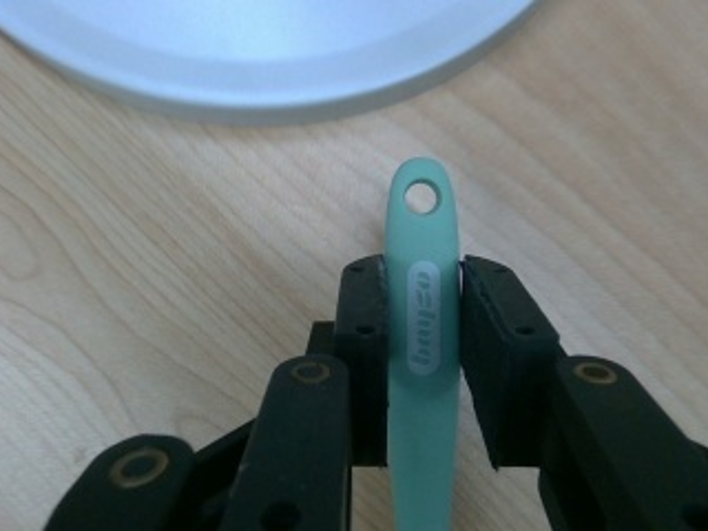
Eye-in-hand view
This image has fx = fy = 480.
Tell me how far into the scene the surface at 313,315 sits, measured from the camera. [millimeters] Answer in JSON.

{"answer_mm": 129}

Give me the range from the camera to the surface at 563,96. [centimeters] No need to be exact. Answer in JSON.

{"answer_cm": 13}

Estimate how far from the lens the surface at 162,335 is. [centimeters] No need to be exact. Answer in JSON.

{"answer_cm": 13}

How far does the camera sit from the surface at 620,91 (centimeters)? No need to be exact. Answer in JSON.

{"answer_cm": 13}

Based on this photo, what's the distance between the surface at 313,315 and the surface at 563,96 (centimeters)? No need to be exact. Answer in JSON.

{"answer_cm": 9}

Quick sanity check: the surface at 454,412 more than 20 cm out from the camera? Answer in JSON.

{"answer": false}

